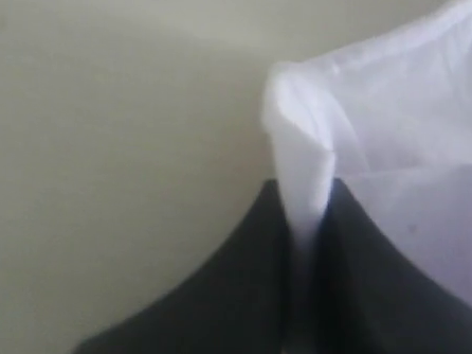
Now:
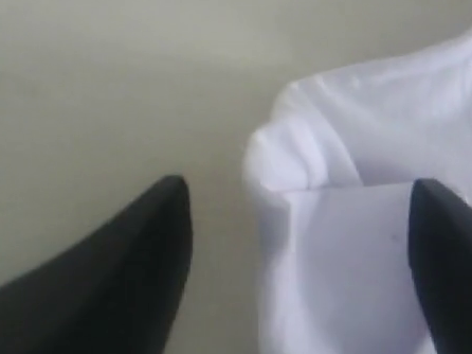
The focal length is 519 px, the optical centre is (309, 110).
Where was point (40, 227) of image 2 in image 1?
[13, 170]
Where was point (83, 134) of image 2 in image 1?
[60, 74]
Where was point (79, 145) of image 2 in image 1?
[57, 86]
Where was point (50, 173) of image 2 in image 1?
[24, 113]
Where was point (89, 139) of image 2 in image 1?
[67, 79]
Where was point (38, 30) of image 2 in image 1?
out of view
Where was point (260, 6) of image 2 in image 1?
out of view
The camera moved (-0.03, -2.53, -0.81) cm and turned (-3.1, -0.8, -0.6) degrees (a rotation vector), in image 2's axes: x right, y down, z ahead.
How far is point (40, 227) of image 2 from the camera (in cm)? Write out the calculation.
In image 1: (13, 170)
Lens distortion: small
Without the rotation = (13, 170) rotated by (3.1, 0.8, 0.6) degrees = (23, 138)
Shift in y = 138 - 227 = -89 px
Pixels from centre = 138 - 110 = 28 px
Depth = (focal length * move down - pixels from centre * move ahead) / shift = (519 * (-2.53) - 28 * (-0.81)) / (-89) = (-1313.07 - (-22.68)) / (-89) = -1290.39 / (-89) = 14.5 cm
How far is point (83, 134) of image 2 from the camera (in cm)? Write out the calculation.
In image 1: (60, 74)
Lens distortion: small
Without the rotation = (60, 74) rotated by (3.1, 0.8, 0.6) degrees = (68, 43)
Shift in y = 43 - 134 = -91 px
Pixels from centre = 43 - 110 = -67 px
Depth = (focal length * move down - pixels from centre * move ahead) / shift = (519 * (-2.53) - (-67) * (-0.81)) / (-91) = (-1313.07 - 54.27) / (-91) = -1367.34 / (-91) = 15.0 cm
